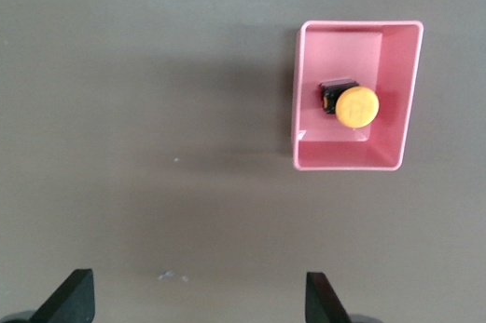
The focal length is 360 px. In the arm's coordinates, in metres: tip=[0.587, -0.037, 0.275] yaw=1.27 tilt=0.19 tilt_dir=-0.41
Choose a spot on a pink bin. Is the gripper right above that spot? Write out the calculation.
Pink bin: at (375, 54)
Spot straight below the gripper: (220, 130)
Error right in the picture ≈ 0.172 m
Error up in the picture ≈ 0.085 m
Picture right, in the arm's axes = (cos(yaw), sin(yaw)) = (cos(1.27), sin(1.27)) = (0.296, 0.955)
Picture up, in the arm's axes = (-sin(yaw), cos(yaw)) = (-0.955, 0.296)
Move = error right × picture right + error up × picture up = 0.172 × (0.296, 0.955) + 0.085 × (-0.955, 0.296) = (-0.030, 0.189) m
Goal = tip + move = (0.587, -0.037) + (-0.030, 0.189) = (0.557, 0.152) m
Distance to move = √((-0.030)² + 0.189²) = 0.191 m
Lined up (within 0.02 m)? 0.191 ≥ 0.02, so no
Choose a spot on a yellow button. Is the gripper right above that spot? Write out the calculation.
Yellow button: at (356, 111)
Spot straight below the gripper: (220, 130)
Error right in the picture ≈ 0.130 m
Error up in the picture ≈ 0.038 m
Picture right, in the arm's axes = (cos(yaw), sin(yaw)) = (cos(1.27), sin(1.27)) = (0.296, 0.955)
Picture up, in the arm's axes = (-sin(yaw), cos(yaw)) = (-0.955, 0.296)
Move = error right × picture right + error up × picture up = 0.130 × (0.296, 0.955) + 0.038 × (-0.955, 0.296) = (0.002, 0.135) m
Goal = tip + move = (0.587, -0.037) + (0.002, 0.135) = (0.589, 0.098) m
Distance to move = √(0.002² + 0.135²) = 0.135 m
Lined up (within 0.02 m)? 0.135 ≥ 0.02, so no
